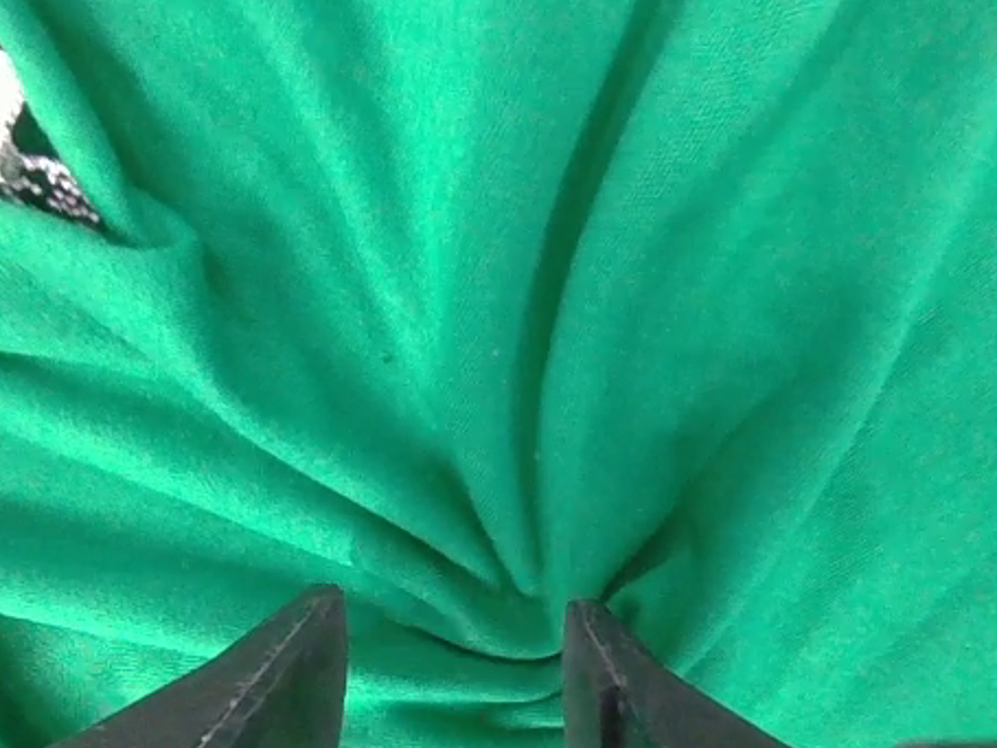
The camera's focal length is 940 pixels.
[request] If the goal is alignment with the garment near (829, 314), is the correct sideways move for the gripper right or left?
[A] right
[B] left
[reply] A
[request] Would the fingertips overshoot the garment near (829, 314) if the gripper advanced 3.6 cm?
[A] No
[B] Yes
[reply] B
